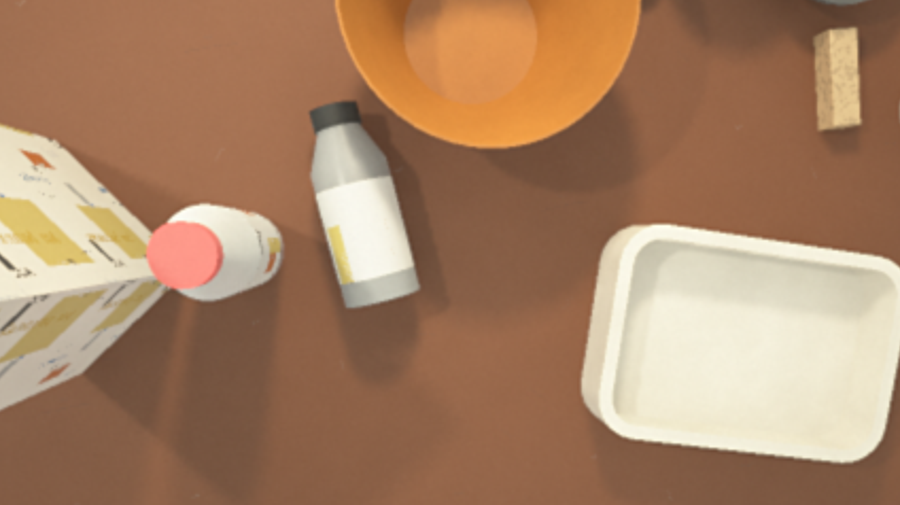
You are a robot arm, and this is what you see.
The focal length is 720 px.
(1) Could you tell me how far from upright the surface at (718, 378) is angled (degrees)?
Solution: ~90°
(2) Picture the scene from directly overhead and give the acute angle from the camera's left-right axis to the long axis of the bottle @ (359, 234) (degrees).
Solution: ~76°
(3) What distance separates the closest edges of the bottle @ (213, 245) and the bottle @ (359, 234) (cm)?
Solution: ~3.0 cm
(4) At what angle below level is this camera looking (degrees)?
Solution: ~84°
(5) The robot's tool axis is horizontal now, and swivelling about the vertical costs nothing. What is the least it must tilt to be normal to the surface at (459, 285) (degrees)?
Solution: ~90°
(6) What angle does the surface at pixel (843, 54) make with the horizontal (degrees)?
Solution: ~1°
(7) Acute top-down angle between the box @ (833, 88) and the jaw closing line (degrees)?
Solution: ~84°
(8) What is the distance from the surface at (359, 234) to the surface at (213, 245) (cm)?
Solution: ~11.9 cm
